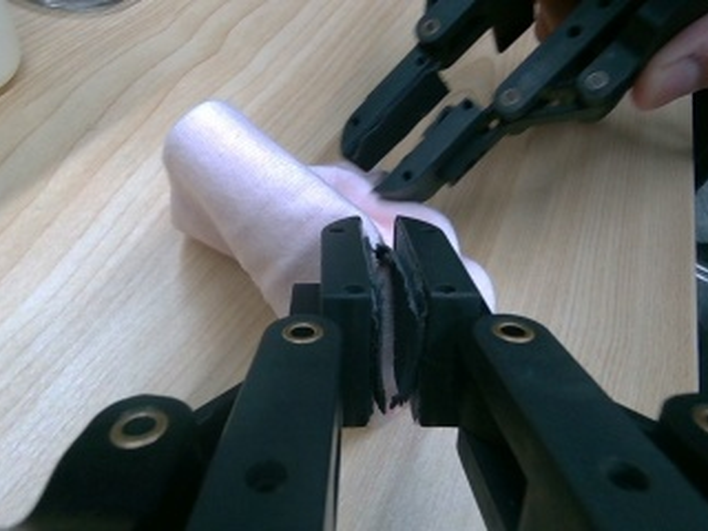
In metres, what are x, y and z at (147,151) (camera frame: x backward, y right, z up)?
(-0.174, -0.076, 0.042)

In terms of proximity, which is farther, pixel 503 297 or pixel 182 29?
pixel 182 29

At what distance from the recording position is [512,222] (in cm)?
19.3

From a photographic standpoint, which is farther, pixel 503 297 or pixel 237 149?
pixel 503 297

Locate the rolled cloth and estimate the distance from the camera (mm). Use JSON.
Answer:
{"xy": [240, 189], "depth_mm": 109}

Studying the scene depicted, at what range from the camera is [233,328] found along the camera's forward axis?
0.14 meters

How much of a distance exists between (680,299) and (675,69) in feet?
0.33

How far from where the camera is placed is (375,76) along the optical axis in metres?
0.23

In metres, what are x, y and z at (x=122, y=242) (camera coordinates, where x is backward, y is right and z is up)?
(-0.150, -0.073, 0.007)

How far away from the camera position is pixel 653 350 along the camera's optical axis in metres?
0.17

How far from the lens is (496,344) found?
64mm

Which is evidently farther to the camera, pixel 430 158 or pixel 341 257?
pixel 430 158

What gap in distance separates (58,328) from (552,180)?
19.7cm

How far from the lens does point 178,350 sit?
13.4 centimetres

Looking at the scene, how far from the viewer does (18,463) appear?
0.11m

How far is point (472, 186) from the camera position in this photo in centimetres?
20.0

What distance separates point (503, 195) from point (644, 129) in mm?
114

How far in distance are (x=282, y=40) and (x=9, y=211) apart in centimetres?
14.5
